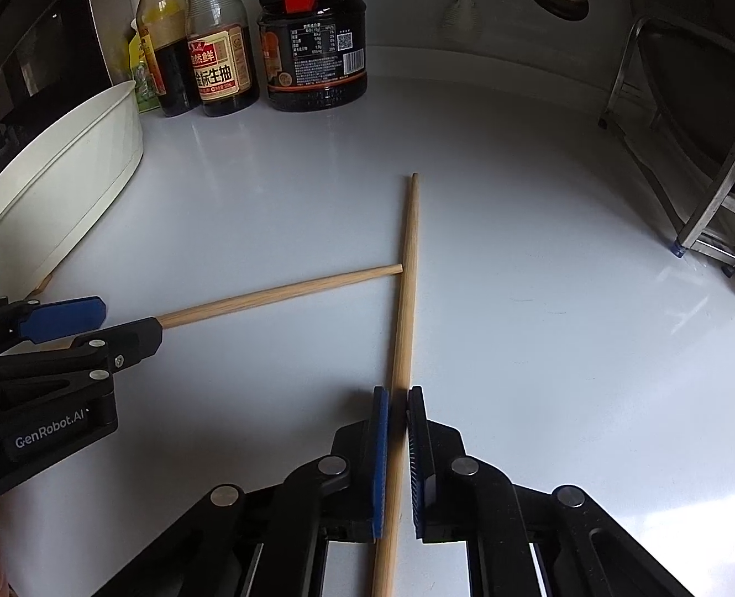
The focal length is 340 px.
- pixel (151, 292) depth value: 17 cm
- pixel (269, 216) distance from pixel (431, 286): 11 cm
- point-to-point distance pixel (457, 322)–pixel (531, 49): 36 cm
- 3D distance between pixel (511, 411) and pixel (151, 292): 19 cm
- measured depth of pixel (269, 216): 19 cm
